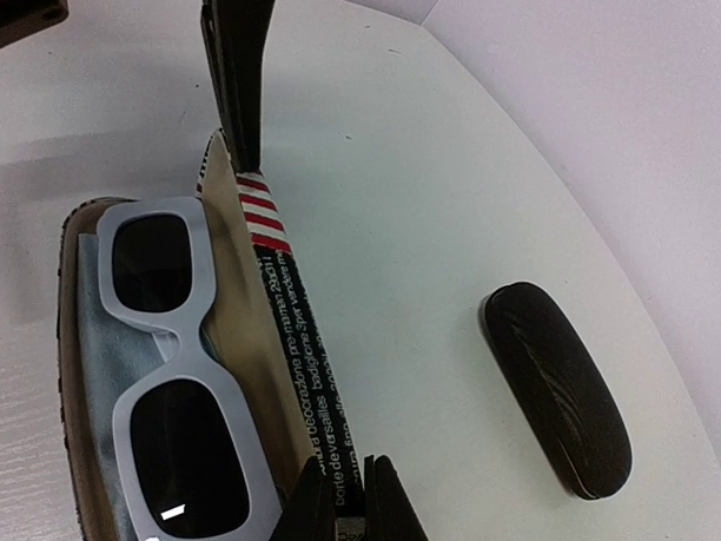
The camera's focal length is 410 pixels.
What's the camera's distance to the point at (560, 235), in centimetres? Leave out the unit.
41.2
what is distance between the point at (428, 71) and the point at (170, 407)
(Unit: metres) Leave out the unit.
0.518
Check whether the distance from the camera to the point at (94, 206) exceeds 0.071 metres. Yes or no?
Yes
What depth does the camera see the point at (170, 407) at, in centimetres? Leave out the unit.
10.5
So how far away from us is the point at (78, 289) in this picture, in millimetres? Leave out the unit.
127
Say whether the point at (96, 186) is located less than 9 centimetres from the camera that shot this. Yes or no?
No
